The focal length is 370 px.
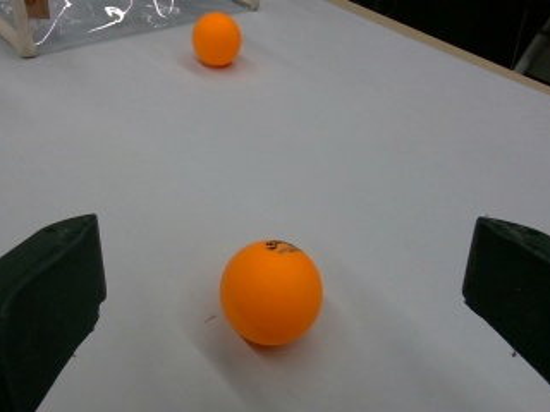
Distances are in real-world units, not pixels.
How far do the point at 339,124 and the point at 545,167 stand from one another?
151 millimetres

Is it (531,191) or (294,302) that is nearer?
(294,302)

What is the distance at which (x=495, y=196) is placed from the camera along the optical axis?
0.245 metres

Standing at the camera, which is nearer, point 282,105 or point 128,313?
point 128,313

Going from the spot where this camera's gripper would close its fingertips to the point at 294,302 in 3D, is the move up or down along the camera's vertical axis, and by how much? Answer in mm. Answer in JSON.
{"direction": "down", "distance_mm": 27}

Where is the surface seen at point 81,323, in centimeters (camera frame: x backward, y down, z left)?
(-7.4, 2.4, 4.0)

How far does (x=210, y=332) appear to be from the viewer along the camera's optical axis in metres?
0.151

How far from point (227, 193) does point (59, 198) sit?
0.088m

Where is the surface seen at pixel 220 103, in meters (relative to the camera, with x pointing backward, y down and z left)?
(-0.270, -0.075, 0.040)

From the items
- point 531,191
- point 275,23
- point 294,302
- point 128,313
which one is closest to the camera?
point 294,302

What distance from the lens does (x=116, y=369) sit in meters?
0.135

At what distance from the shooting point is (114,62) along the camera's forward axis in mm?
288

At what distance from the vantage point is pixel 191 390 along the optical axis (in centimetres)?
13.5

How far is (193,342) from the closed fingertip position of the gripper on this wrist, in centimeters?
6.8

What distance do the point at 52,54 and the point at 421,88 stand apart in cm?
31.1

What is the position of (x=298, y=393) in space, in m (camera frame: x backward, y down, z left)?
(-0.141, 0.071, -0.009)

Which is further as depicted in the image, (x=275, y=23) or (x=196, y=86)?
(x=275, y=23)

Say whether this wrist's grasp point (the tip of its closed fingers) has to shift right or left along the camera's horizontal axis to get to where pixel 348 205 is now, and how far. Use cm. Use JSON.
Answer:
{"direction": "right", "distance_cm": 4.0}

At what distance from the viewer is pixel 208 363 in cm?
14.3

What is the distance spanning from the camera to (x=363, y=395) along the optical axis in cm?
14.5

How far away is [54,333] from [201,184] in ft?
0.489

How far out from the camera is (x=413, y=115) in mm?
300

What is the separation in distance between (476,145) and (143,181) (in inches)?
9.40

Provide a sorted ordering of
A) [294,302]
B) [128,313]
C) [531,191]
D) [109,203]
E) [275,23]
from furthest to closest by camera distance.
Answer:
[275,23]
[531,191]
[109,203]
[128,313]
[294,302]

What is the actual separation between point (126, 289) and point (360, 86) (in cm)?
25.4

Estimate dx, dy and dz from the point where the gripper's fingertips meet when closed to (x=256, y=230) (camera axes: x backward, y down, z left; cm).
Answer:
(-8.0, 0.6, 1.1)

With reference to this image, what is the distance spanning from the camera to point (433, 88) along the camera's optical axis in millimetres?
341
